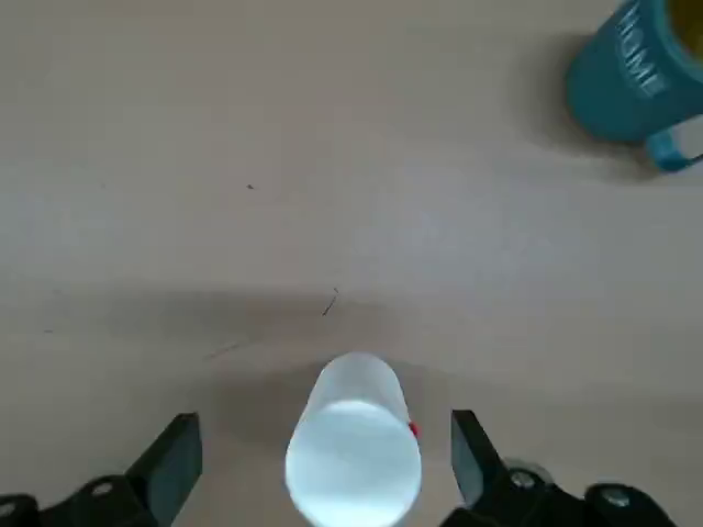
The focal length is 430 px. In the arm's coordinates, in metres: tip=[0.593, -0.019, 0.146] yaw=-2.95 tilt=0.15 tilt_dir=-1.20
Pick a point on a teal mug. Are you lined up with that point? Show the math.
Teal mug: at (635, 77)
Spot straight below the gripper: (334, 396)
Offset right in the image ≈ 0.155 m
Offset up in the image ≈ 0.153 m
Image right, in the arm's axes = (cos(yaw), sin(yaw)) = (cos(-2.95), sin(-2.95)) = (-0.982, -0.190)
Image up, in the arm's axes = (-sin(yaw), cos(yaw)) = (0.190, -0.982)
Move = offset right * image right + offset up * image up = 0.155 * (-0.982, -0.190) + 0.153 * (0.190, -0.982) = (-0.123, -0.180) m
Target = tip + move = (0.593, -0.019) + (-0.123, -0.180) = (0.470, -0.199) m
Length of the move = sqrt((-0.123)^2 + (-0.180)^2) = 0.218 m
Lined up (within 0.02 m)? 0.218 >= 0.02, so no
